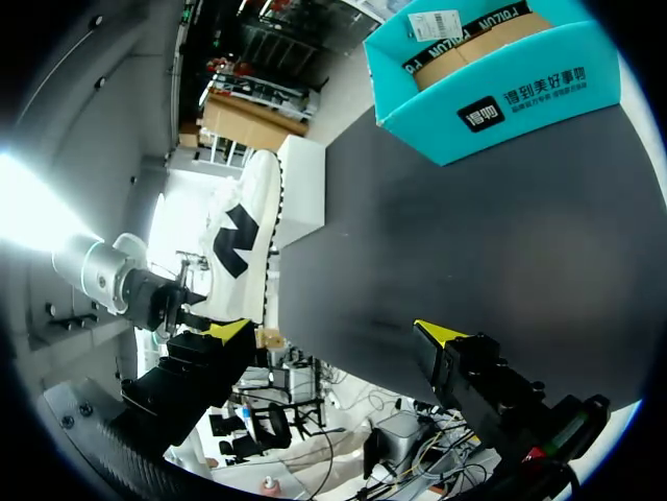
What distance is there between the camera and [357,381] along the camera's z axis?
1.49 meters

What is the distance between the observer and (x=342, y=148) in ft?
2.12

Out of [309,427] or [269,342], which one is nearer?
[309,427]

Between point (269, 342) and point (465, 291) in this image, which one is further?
point (269, 342)

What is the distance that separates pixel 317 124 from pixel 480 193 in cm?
315.9

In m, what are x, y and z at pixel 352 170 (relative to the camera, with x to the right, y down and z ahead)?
(0.052, -0.205, 0.582)

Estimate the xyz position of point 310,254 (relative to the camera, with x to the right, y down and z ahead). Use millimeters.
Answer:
(-79, 29, 731)

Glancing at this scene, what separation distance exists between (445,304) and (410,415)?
104.9cm

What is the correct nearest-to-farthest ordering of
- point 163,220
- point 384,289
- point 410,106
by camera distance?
point 410,106, point 384,289, point 163,220

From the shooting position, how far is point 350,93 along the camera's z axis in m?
2.22

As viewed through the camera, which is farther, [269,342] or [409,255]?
[269,342]

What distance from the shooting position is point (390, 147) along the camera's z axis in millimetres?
461

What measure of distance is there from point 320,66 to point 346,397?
5.08 meters

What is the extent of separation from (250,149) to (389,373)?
496.5 centimetres

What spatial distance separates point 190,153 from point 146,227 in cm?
198.5

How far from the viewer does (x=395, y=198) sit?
43.4 centimetres

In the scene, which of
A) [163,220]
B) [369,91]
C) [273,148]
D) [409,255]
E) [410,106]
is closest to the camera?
[410,106]

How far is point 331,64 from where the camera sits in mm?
2861

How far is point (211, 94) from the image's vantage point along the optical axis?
7.703 ft

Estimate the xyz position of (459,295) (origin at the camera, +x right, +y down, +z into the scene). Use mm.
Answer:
(190, 77, 290)

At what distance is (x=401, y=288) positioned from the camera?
1.282 ft

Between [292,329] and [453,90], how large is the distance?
0.84m

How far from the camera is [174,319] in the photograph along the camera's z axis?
0.26m
